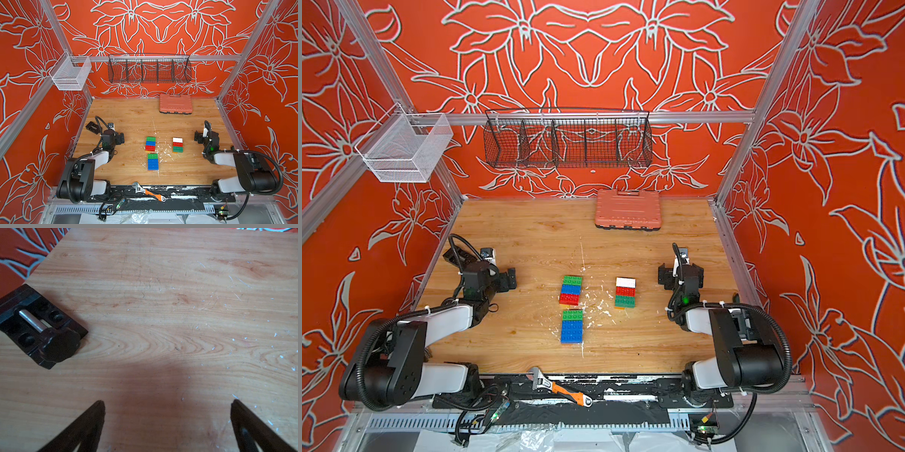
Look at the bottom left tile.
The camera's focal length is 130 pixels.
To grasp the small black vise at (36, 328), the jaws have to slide left.
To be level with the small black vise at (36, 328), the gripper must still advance 8cm.
